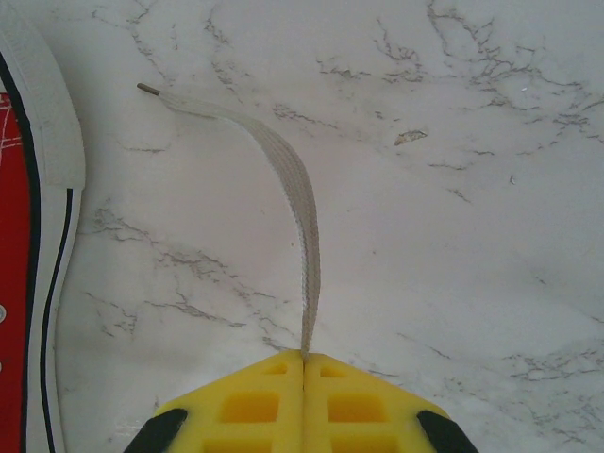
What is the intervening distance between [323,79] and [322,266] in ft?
0.28

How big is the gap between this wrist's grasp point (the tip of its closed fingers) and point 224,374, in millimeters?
87

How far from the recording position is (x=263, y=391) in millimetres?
72

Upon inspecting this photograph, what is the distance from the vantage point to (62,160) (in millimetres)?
153

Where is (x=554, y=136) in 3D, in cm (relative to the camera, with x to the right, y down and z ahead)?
(11.2, -4.1, 16.3)

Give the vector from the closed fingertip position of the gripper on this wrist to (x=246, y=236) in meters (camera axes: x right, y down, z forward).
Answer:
(-0.025, -0.033, 0.075)

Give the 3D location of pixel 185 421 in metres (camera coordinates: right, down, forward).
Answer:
(-0.019, 0.032, 0.061)

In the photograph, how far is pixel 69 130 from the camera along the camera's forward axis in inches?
6.21

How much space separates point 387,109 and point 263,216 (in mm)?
74

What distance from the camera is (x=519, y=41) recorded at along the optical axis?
0.17m

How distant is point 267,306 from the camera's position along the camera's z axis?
0.549ft

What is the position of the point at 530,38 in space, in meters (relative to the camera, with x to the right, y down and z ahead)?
(0.103, -0.086, 0.165)

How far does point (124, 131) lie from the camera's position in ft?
0.56

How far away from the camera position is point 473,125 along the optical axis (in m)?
0.17

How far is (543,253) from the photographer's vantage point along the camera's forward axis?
162 mm

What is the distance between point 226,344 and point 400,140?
12.1cm

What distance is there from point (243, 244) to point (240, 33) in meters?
0.10

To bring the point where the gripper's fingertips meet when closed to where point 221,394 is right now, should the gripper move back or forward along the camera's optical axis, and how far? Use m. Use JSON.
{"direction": "back", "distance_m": 0.023}

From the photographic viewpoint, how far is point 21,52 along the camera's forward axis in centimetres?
14.0

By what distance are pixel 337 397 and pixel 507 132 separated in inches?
5.77

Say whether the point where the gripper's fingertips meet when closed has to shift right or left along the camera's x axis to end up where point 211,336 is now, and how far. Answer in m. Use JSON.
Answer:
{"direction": "left", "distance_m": 0.041}

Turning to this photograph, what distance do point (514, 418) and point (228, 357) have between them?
129 millimetres
